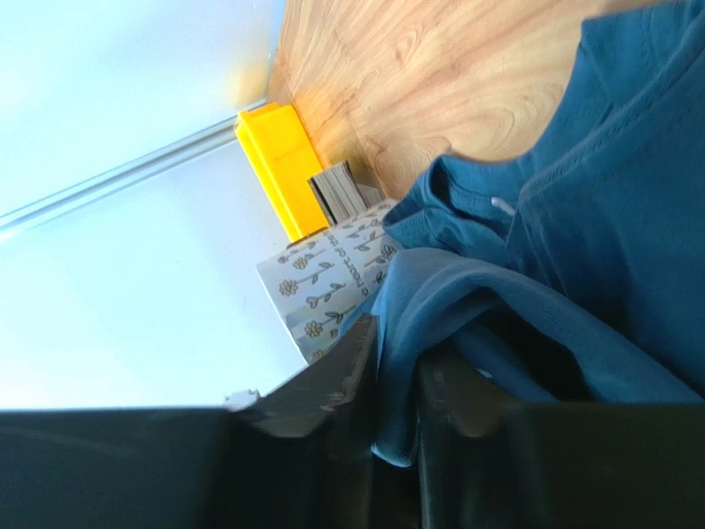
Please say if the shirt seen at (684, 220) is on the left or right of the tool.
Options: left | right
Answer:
right
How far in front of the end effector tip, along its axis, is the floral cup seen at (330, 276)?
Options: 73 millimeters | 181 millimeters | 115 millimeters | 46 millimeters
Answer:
115 millimeters
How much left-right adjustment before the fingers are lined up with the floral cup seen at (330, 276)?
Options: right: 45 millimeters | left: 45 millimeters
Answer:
left: 45 millimeters
